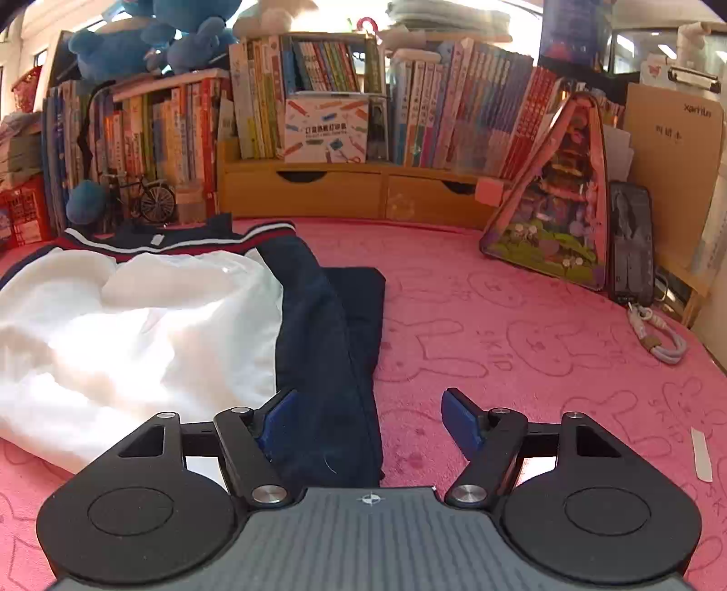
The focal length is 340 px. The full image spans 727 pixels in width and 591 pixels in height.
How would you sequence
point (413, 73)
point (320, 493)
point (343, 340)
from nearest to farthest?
point (320, 493) < point (343, 340) < point (413, 73)

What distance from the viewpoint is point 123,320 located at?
0.664 feet

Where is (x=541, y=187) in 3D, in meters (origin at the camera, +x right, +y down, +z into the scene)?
(0.208, -0.153, 0.358)

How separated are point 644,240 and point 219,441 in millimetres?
485

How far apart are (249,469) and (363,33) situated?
56.6 centimetres

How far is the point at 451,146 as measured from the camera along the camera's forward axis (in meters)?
0.462

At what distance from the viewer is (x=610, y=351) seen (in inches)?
10.59

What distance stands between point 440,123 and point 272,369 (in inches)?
16.94

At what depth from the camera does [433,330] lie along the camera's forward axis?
0.280 m

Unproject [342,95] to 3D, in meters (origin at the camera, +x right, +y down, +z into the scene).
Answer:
(-0.038, -0.295, 0.393)

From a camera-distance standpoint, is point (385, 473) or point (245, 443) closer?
point (245, 443)

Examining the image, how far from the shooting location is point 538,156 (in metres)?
0.329

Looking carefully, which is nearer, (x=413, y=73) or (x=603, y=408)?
(x=603, y=408)

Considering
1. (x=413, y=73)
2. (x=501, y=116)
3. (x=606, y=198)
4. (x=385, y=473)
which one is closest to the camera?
(x=385, y=473)

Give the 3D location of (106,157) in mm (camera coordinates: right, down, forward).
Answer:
(-447, -262, 400)

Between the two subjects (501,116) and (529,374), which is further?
(501,116)

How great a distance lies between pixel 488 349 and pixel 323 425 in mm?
165

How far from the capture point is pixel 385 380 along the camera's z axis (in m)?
0.227

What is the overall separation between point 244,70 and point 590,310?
0.587 meters

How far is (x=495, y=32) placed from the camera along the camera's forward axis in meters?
0.391

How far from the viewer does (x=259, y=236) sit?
0.317 m

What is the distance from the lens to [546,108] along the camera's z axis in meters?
0.424

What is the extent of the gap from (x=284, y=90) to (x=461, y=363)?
18.52 inches
